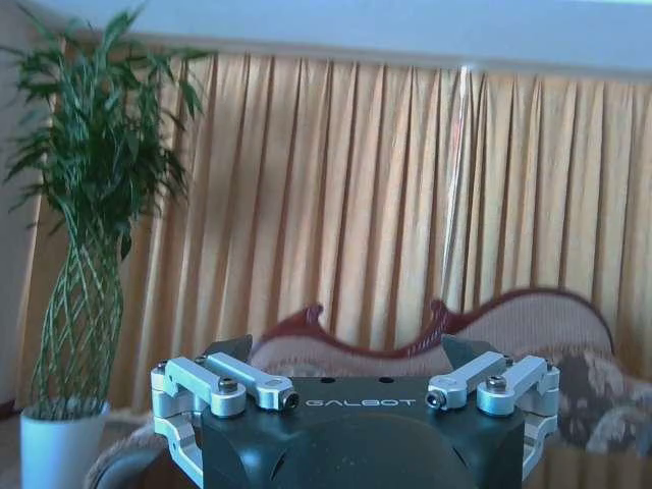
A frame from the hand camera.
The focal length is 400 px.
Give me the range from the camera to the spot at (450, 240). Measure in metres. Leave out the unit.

2.39

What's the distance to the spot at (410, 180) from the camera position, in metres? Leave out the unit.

2.43

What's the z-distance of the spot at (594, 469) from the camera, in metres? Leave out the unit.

0.60

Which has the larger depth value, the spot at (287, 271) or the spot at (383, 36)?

spot at (287, 271)

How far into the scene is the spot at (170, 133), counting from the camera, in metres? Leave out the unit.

2.44

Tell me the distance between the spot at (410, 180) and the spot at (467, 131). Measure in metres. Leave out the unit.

0.46

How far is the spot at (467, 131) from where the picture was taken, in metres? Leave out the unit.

2.43

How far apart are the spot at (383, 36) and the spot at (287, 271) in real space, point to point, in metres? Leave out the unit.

1.40

